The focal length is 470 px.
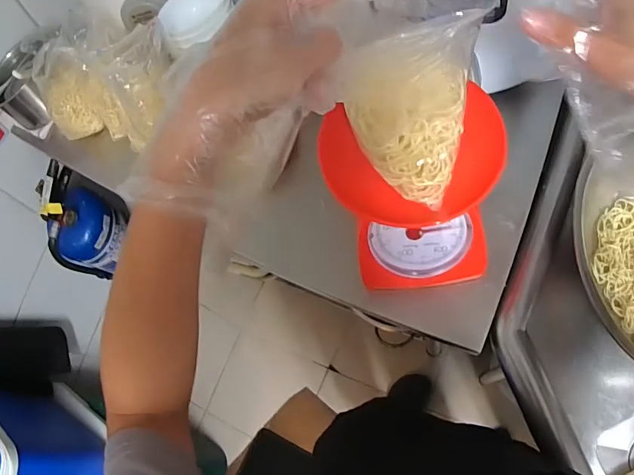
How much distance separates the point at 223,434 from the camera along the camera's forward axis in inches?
53.06

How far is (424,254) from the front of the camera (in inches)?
19.21

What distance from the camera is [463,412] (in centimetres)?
120.2

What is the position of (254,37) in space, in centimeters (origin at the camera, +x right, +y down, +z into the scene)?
(-3.5, -10.1, 22.1)

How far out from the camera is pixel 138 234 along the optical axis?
9.28 inches

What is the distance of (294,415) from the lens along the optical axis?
1.323 m

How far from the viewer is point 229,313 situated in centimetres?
147.8

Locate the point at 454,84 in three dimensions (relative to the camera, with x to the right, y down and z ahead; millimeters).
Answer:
(97, -110, 310)

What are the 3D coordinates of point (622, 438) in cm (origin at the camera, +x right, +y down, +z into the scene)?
(57.6, 41.7, 70.6)

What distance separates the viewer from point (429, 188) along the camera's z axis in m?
0.380

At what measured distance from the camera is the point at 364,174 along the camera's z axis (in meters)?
0.394

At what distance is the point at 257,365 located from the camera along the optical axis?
4.558ft
